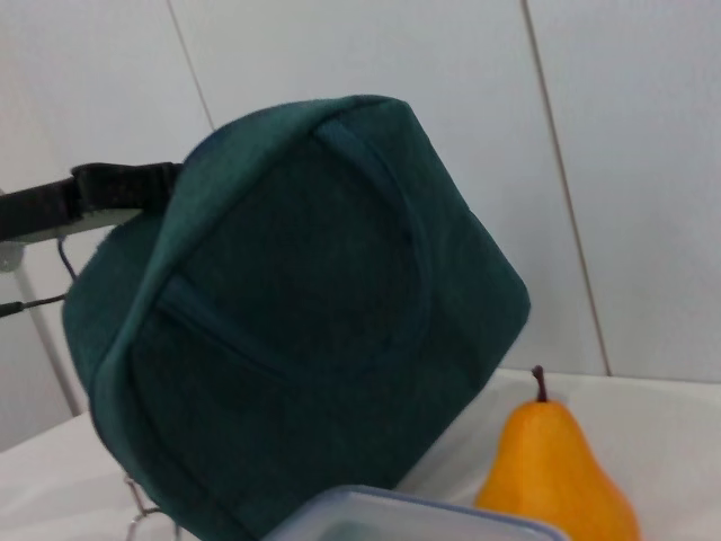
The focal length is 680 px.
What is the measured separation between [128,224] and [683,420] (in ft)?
1.08

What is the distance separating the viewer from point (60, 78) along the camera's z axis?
832 mm

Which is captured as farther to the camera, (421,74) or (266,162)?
(421,74)

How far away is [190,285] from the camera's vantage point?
0.30 metres

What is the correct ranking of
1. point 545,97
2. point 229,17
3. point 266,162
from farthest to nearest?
point 229,17
point 545,97
point 266,162

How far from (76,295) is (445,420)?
211 mm

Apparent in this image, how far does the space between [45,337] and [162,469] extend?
3.343 ft

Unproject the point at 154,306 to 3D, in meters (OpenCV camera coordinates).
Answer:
(-0.091, 0.014, 0.292)

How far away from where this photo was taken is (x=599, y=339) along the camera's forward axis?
478 mm

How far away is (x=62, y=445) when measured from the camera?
0.69 m

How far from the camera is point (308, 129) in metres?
0.31

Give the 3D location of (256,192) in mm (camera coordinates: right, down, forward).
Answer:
(-49, -35, 300)

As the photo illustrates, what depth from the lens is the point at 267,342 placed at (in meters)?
0.32

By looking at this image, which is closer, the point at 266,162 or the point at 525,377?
the point at 266,162

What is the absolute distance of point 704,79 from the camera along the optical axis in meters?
0.38

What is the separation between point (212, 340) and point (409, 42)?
0.926 ft

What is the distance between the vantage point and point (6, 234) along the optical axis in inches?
14.51

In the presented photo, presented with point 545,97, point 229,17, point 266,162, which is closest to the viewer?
point 266,162

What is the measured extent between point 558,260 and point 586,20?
0.516 feet

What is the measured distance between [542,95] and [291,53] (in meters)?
0.23

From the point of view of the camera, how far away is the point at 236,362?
1.027 feet

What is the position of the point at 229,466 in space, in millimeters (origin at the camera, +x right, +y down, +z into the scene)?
(-65, 91, 323)

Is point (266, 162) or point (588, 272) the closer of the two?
point (266, 162)
